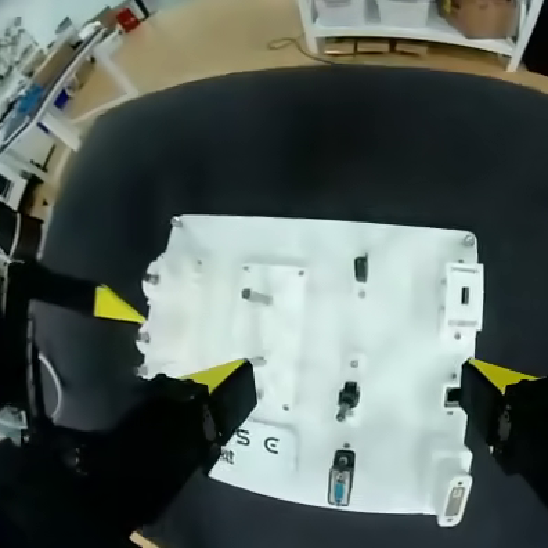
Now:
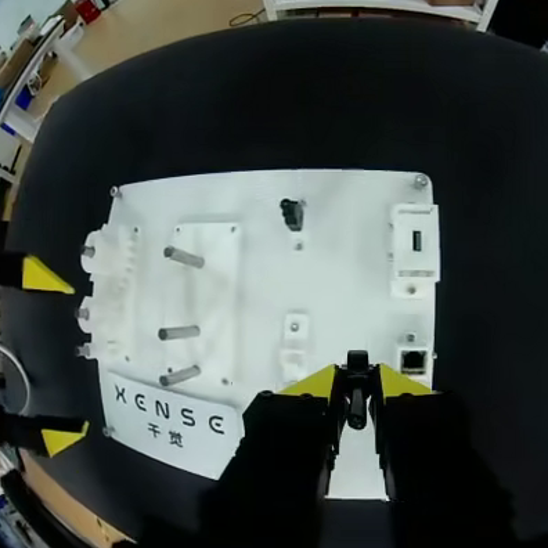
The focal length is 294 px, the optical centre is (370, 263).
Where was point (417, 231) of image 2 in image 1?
[465, 287]
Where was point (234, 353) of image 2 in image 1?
[296, 383]
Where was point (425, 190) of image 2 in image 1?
[472, 247]
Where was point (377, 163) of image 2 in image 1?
[430, 221]
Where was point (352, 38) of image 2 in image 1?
[404, 90]
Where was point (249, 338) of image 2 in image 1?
[312, 371]
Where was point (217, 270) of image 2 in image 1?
[284, 309]
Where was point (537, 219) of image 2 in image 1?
out of view
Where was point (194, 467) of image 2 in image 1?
[242, 482]
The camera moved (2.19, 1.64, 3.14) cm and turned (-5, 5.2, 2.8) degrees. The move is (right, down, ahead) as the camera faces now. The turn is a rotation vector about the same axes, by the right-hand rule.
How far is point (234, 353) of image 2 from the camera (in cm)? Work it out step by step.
Match in image 1: (296, 383)
Lens distortion: too large to triangulate
Estimated depth ≈ 18.2 cm
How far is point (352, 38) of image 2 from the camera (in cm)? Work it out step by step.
Match in image 1: (404, 90)
Lens distortion: too large to triangulate
Estimated depth ≈ 24.3 cm
